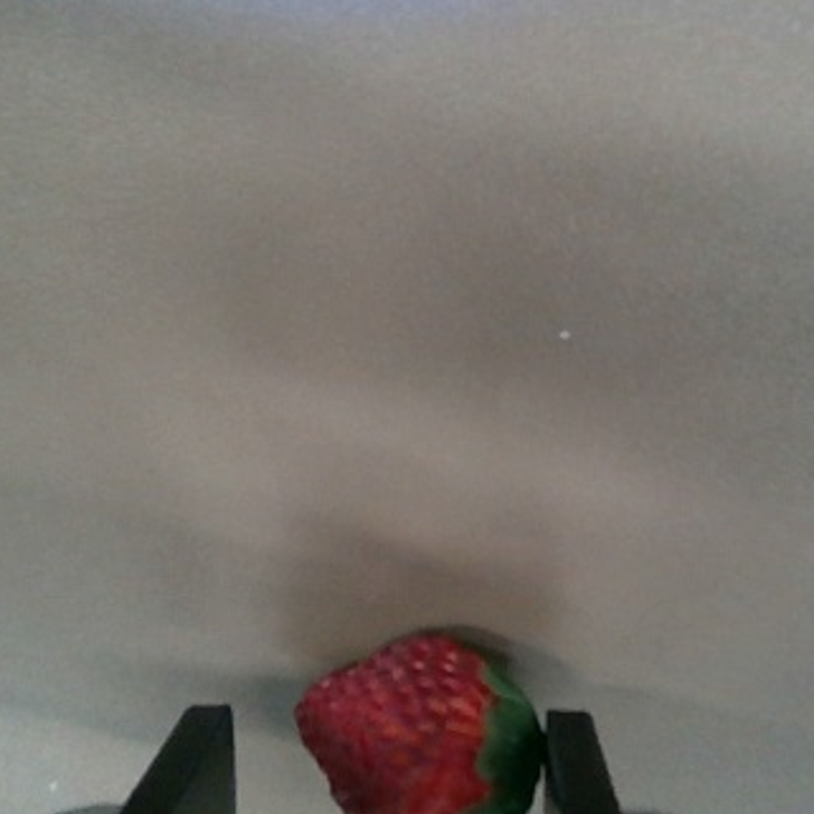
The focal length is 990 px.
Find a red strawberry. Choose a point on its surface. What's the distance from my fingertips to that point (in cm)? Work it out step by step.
Where the fingertips would meet: pixel (393, 761), depth ≈ 16.4 cm
Red strawberry: pixel (419, 731), depth ≈ 14.2 cm
Forward = object depth - fingertip depth = 14.2 - 16.4 = -2.2 cm
Right of the fingertips ≈ 0.5 cm
Down from the fingertips ≈ -1.2 cm
Straight-line distance = √(forward² + right² + down²) = √((-2.2)² + 0.5² + (-1.2)²) = 2.6 cm
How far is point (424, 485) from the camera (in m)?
0.151
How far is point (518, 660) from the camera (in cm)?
16.3
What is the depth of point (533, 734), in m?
0.150
